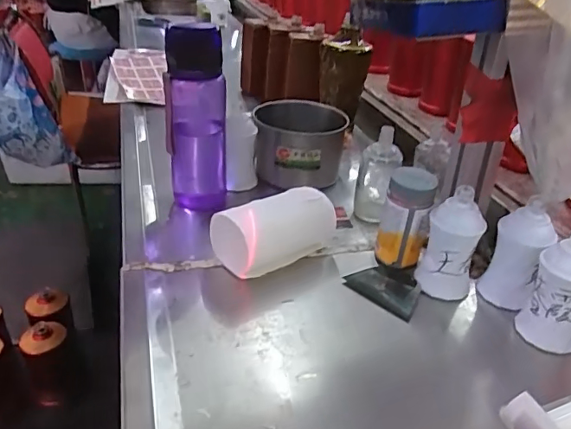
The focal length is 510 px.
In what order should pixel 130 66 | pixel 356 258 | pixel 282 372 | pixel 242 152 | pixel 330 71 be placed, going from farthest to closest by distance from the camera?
pixel 130 66
pixel 330 71
pixel 242 152
pixel 356 258
pixel 282 372

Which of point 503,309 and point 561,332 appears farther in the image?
point 503,309

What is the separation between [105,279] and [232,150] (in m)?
1.16

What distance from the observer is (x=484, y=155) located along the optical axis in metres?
0.56

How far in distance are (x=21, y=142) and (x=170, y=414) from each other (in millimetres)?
1046

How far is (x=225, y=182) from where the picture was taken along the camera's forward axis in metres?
0.69

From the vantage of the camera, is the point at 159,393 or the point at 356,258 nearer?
the point at 159,393

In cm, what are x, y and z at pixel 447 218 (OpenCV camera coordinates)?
(16.5, 0.4, 51.3)

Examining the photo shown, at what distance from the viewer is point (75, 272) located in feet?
4.67

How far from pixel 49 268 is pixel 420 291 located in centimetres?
122.2

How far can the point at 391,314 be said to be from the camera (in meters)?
0.50

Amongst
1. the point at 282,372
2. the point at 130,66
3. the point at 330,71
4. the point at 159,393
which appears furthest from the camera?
the point at 130,66

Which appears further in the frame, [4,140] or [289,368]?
[4,140]

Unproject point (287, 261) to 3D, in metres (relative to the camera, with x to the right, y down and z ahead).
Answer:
(0.003, 0.053, 0.569)

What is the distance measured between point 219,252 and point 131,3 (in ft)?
6.12

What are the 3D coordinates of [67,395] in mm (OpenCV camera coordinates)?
(-478, 399, 1122)

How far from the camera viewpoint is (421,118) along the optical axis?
95.6 centimetres

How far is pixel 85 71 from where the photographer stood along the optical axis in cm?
257.6

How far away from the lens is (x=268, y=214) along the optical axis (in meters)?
0.56

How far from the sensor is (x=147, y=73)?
3.493 feet

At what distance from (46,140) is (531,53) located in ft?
3.68

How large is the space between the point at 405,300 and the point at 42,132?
1.04 meters

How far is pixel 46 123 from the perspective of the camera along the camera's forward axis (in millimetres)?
1258
